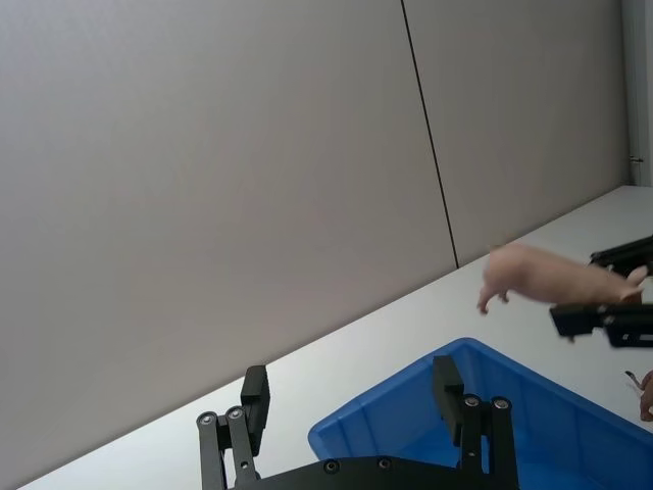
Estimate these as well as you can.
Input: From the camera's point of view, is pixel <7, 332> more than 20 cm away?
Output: Yes.
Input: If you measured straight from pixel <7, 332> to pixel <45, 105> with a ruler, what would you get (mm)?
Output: Looks like 248 mm.
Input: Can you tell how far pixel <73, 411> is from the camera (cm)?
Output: I'd say 47.6 cm.
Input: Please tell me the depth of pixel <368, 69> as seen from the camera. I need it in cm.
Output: Somewhere near 55.6 cm.
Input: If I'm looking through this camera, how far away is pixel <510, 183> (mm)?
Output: Somewhere near 687 mm.
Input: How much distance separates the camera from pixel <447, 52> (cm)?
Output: Pixel <447, 52> sits about 59.7 cm away.
